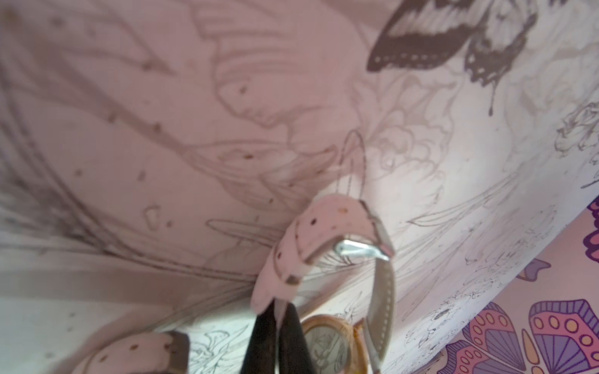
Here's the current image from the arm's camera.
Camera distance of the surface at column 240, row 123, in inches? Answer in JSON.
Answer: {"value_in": 2.0}
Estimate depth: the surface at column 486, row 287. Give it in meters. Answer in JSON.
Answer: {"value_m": 0.308}
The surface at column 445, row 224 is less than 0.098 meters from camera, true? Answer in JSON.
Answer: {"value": false}
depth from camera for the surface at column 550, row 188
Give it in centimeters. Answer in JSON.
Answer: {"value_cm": 19.6}
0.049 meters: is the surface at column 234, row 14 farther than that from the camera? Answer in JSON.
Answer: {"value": false}
